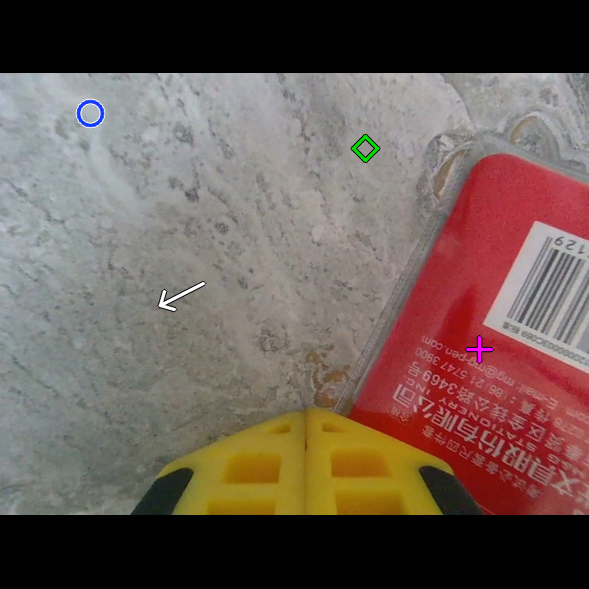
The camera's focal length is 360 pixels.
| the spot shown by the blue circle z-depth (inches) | 2.3 |
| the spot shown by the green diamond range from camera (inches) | 3.1 |
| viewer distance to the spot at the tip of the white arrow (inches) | 2.8 |
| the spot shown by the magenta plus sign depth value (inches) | 3.3 |
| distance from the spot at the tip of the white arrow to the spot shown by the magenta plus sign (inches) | 2.8 |
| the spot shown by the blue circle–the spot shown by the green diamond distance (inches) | 2.1 |
